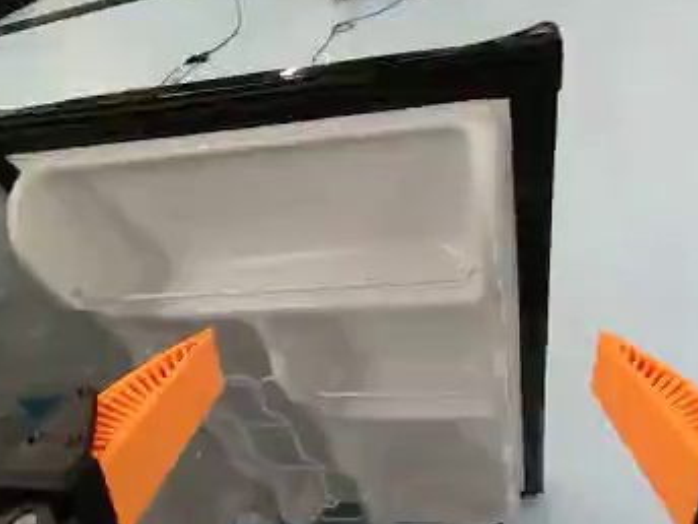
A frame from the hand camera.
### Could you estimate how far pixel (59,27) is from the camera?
Around 3.868 m

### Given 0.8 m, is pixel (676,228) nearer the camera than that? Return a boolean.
False

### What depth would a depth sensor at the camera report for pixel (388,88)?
Around 0.321 m

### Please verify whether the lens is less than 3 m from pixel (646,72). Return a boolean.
True

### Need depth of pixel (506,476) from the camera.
Around 0.646 m

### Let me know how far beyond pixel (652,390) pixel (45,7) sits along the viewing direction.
Around 4.293 m

